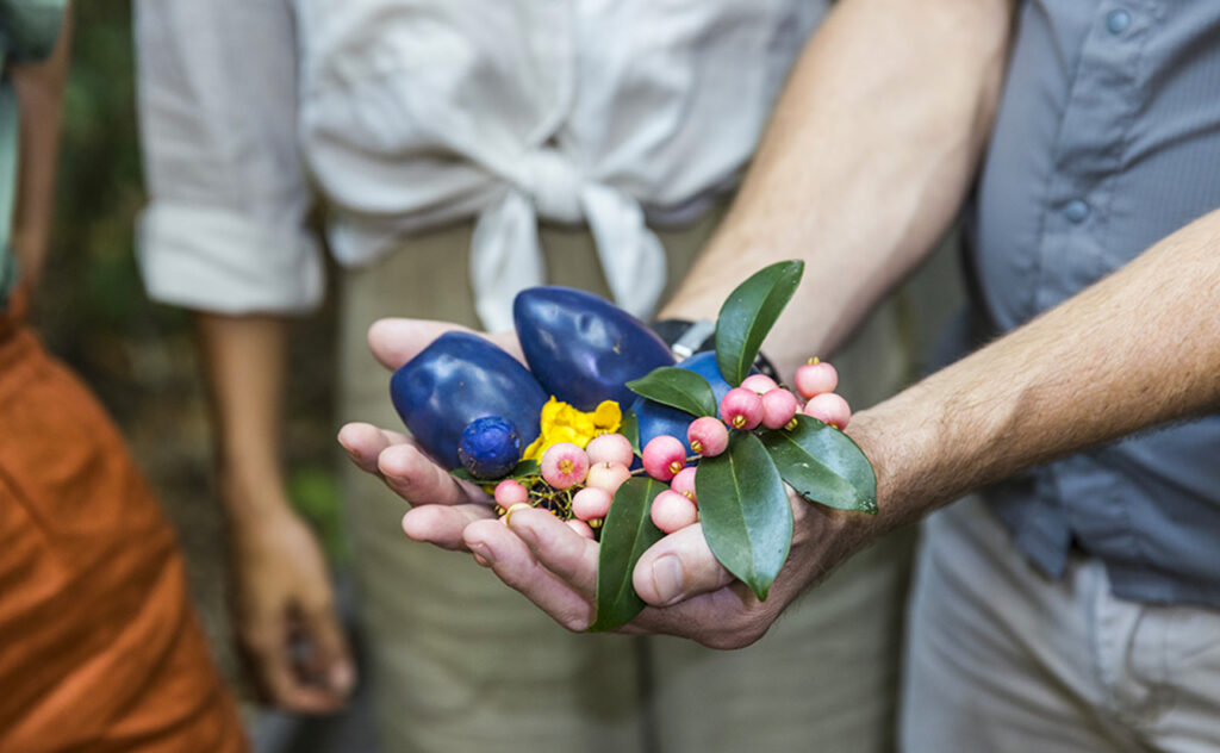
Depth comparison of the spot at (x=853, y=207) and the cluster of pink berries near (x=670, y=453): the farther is the spot at (x=853, y=207).
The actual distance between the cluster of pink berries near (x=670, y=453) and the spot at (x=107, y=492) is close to 0.32 m.
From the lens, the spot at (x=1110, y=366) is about 0.63 m away.
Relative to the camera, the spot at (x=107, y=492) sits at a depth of 0.77 m.
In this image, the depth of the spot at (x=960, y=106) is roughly 0.75 m.
